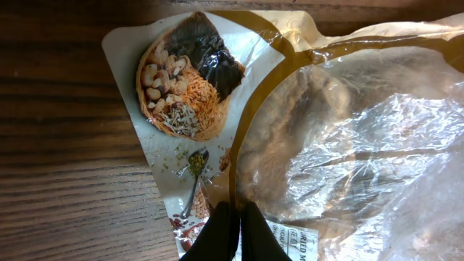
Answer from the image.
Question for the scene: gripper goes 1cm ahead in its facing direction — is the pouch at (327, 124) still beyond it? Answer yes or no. Yes
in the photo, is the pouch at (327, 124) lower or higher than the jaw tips In the photo, the pouch at (327, 124) appears higher than the jaw tips.
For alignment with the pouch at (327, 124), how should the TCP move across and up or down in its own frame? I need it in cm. Go 4.6cm right and 2.6cm up.
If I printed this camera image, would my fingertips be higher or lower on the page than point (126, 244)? In the camera image, the fingertips appear higher than point (126, 244).
